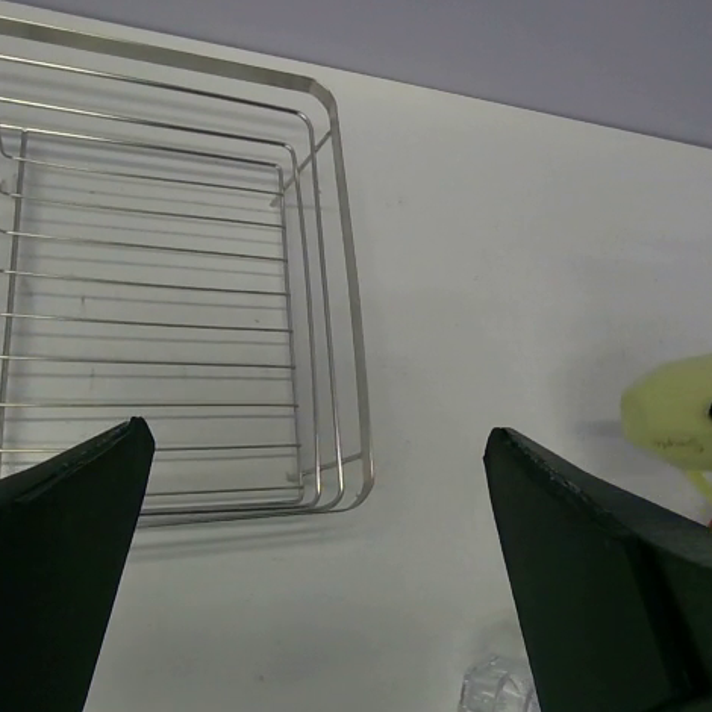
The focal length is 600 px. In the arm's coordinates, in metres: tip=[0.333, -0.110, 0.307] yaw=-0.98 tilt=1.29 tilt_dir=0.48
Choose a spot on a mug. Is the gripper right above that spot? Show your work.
Mug: at (667, 423)
Going straight down, the gripper lands at: (180, 541)
Gap right in the image ≈ 0.291 m
Gap up in the image ≈ 0.075 m
Image right, in the arm's axes = (cos(yaw), sin(yaw)) = (cos(-0.98), sin(-0.98)) = (0.557, -0.830)
Image up, in the arm's axes = (-sin(yaw), cos(yaw)) = (0.830, 0.557)
Move = gap right · image right + gap up · image up = 0.291 · (0.557, -0.830) + 0.075 · (0.830, 0.557) = (0.224, -0.200) m
New position = tip + move = (0.333, -0.110) + (0.224, -0.200) = (0.557, -0.310) m
Distance to move = √(0.224² + (-0.200)²) = 0.300 m
Lined up (within 0.02 m)? 0.300 ≥ 0.02, so no
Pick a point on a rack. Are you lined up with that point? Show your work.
Rack: at (105, 227)
Going straight down, the gripper lands at: (180, 541)
Gap right in the image ≈ -0.082 m
Gap up in the image ≈ 0.226 m
Image right, in the arm's axes = (cos(yaw), sin(yaw)) = (cos(-0.98), sin(-0.98)) = (0.557, -0.830)
Image up, in the arm's axes = (-sin(yaw), cos(yaw)) = (0.830, 0.557)
Move = gap right · image right + gap up · image up = -0.082 · (0.557, -0.830) + 0.226 · (0.830, 0.557) = (0.142, 0.194) m
New position = tip + move = (0.333, -0.110) + (0.142, 0.194) = (0.475, 0.084) m
Distance to move = √(0.142² + 0.194²) = 0.240 m
Lined up (within 0.02 m)? 0.240 ≥ 0.02, so no
